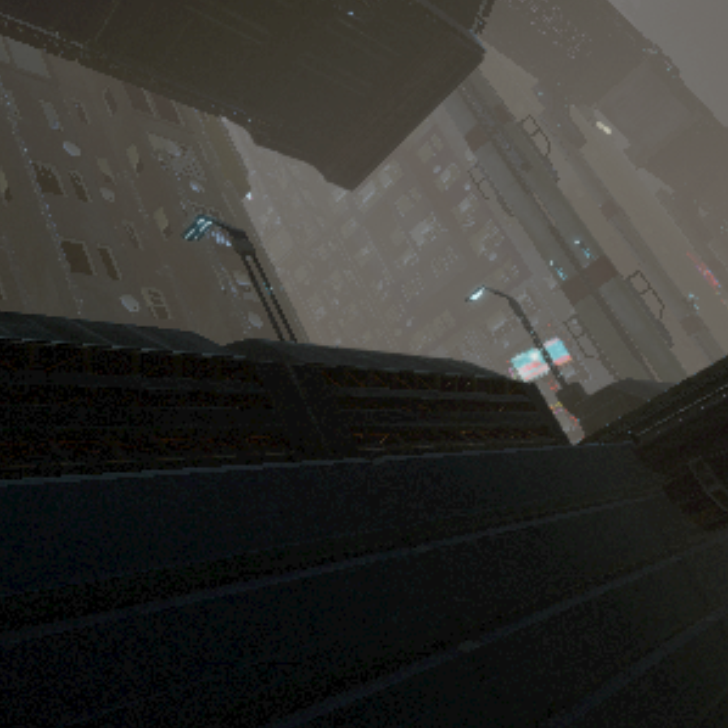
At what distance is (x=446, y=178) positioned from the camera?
205 feet

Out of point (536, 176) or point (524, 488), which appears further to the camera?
point (536, 176)

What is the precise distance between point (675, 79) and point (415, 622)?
64.4 metres

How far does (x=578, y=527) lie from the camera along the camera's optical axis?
9.94 meters

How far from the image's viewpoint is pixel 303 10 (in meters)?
21.4

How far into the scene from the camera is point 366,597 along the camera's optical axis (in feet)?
20.5

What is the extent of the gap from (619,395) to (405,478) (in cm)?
1257

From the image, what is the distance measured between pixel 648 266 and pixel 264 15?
36.4 m

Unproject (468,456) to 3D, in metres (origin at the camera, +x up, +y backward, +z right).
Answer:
(-1.07, -8.94, 1.12)

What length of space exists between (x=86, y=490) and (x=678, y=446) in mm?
10211

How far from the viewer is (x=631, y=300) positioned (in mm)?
34292

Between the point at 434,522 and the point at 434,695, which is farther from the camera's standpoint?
the point at 434,522

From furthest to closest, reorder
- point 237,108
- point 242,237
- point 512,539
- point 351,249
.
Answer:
point 351,249
point 237,108
point 242,237
point 512,539

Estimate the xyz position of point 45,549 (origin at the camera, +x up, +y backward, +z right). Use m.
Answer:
(-1.10, -4.35, -1.90)

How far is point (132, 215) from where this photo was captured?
27.2m

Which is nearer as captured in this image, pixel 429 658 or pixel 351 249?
pixel 429 658

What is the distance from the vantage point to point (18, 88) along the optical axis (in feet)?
78.8

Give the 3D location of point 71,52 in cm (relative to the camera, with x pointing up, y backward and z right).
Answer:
(795, -1976, -757)

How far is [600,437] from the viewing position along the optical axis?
12.5 meters

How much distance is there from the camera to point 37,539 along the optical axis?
4.35m

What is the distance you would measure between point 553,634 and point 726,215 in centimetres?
8475

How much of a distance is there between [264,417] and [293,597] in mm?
2183

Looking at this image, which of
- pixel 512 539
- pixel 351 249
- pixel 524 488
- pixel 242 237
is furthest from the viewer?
pixel 351 249
